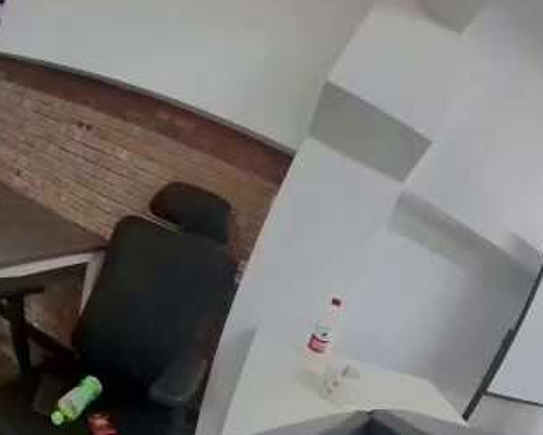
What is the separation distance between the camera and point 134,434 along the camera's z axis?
626mm

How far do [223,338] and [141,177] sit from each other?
0.792m

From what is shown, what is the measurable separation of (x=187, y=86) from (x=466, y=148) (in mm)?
1185

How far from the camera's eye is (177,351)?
86.1 cm

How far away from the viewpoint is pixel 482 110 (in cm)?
94.2

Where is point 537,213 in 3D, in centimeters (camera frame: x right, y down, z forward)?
(127.4, -11.2, 86.6)

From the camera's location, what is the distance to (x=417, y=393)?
0.728 meters

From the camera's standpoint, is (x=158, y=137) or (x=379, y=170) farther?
(x=158, y=137)

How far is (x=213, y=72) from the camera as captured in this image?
3.559ft

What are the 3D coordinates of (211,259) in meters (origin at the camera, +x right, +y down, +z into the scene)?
(-0.241, 0.159, 1.053)

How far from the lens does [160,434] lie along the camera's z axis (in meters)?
0.648

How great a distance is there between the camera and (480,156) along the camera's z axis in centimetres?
92.0

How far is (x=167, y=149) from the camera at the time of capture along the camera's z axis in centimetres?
120.5

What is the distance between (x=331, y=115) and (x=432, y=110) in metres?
0.352

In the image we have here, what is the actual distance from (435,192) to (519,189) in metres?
0.502

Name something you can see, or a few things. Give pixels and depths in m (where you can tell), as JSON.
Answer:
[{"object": "white worktop", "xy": [285, 387], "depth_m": 0.609}, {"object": "clear bottle", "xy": [326, 329]}, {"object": "cup", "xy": [340, 381], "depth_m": 0.568}]

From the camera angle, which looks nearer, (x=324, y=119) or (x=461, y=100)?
(x=324, y=119)

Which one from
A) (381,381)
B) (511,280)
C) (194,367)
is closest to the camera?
(194,367)
